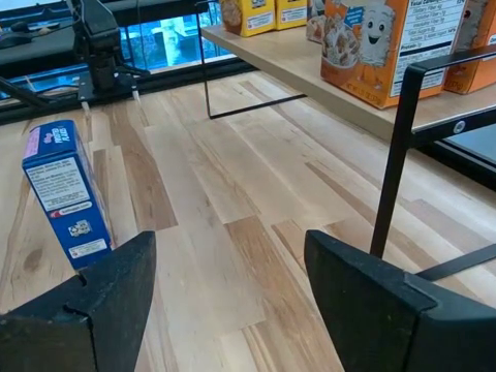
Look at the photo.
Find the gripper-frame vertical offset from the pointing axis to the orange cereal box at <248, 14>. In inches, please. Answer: 4.2 in up
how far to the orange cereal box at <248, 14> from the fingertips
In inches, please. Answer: 14.2 in
